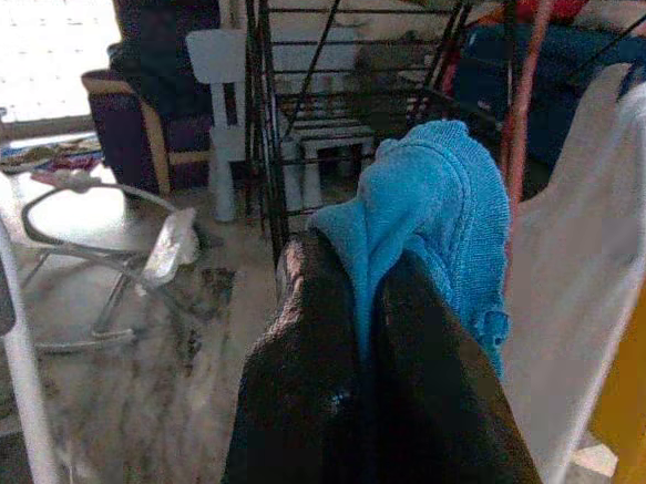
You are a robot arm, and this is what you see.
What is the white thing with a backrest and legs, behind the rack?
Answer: A small chair
What's the spatial distance between point column 0, row 230 and point column 150, row 349, in mm? Roughly is fine. Answer in a sentence.
Answer: Between point column 0, row 230 and point column 150, row 349, the distance is 782 mm.
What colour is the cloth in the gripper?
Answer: The cloth in the gripper is blue.
Give the 3D distance separating the pinched blue towel at column 430, row 203 and point column 81, row 391. Give it in mm. Roughly is fine. Answer in a sentence.
Answer: The real-world distance between the pinched blue towel at column 430, row 203 and point column 81, row 391 is approximately 1051 mm.
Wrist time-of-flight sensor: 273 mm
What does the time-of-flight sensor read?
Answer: The time-of-flight sensor reads 273 mm.
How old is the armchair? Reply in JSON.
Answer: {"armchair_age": null, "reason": "can't tell from the photo"}
